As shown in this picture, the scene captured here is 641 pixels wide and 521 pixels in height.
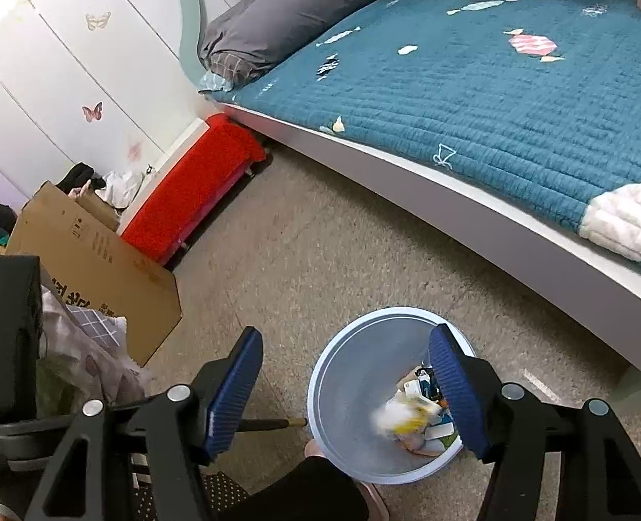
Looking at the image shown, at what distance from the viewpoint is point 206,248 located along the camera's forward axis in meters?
1.447

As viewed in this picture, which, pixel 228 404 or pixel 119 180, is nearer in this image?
pixel 228 404

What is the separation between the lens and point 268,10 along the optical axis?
87.6cm

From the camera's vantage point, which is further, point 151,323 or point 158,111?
point 158,111

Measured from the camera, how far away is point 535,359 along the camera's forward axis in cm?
48.5

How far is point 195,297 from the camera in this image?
4.199 feet

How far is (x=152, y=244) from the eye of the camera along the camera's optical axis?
1.409 m

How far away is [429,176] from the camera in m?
0.338

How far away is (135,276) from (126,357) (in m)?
0.742

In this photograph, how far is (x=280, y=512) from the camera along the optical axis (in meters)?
0.316

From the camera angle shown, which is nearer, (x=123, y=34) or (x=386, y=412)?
(x=386, y=412)

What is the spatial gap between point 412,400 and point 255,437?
1.558ft

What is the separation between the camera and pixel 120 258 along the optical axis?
3.783 ft

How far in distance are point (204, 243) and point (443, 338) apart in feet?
4.993

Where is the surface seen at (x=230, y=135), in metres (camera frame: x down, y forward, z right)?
(-0.577, 1.349, -0.429)

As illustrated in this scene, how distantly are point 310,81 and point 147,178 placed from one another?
115.9cm

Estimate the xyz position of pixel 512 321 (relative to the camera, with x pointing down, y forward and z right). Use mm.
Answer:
(130, 553, 390)

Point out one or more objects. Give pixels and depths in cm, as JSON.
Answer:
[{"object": "cardboard box", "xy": [104, 262], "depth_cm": 102.1}]
